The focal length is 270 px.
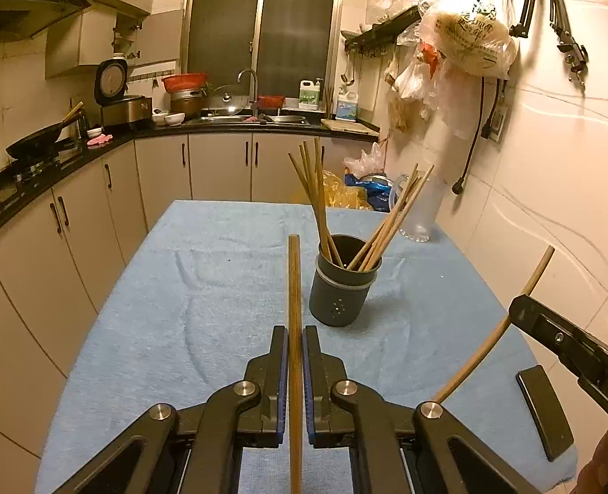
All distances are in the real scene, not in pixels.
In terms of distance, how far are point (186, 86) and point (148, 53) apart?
53.6 centimetres

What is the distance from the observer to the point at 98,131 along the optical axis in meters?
1.180

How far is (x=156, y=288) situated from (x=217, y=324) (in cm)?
12.6

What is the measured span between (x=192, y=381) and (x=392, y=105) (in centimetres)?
126.5

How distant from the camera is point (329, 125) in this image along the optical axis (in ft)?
4.864

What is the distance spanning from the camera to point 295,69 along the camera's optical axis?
1740mm

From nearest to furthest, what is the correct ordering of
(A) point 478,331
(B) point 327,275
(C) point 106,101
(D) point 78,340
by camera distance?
(B) point 327,275 < (A) point 478,331 < (D) point 78,340 < (C) point 106,101

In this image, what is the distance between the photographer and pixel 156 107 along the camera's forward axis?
1.634 meters

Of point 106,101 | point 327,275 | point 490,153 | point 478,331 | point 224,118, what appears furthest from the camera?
point 224,118

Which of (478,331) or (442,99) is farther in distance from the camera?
(442,99)

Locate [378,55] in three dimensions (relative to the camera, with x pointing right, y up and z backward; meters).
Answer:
(0.449, 1.151, -1.298)

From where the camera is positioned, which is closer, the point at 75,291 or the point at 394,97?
the point at 75,291

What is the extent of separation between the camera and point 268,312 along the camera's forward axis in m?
0.370

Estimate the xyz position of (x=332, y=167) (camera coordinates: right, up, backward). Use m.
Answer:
(0.165, 0.460, -1.536)

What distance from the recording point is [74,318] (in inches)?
32.55

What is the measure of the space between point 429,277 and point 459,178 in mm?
434

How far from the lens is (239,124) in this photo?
1.373 meters

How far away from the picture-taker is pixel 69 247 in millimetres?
811

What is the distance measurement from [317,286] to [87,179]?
46.47 inches

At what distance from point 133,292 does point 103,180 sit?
41.93 inches

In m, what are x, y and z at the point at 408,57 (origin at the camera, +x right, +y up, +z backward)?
(0.469, 0.846, -0.937)

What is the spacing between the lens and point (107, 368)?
0.802 feet

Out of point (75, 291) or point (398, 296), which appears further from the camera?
point (75, 291)
